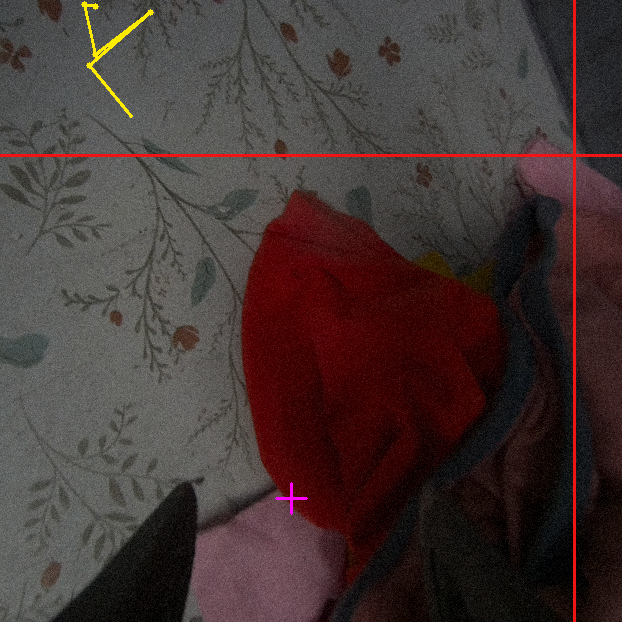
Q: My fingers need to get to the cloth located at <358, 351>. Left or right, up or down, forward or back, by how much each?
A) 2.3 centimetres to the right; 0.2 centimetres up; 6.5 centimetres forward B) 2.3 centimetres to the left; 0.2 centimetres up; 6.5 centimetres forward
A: A) 2.3 centimetres to the right; 0.2 centimetres up; 6.5 centimetres forward
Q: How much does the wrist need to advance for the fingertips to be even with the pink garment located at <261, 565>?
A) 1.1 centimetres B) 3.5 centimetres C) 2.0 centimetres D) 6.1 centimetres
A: B) 3.5 centimetres
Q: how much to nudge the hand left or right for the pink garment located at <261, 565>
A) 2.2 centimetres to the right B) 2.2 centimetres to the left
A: B) 2.2 centimetres to the left
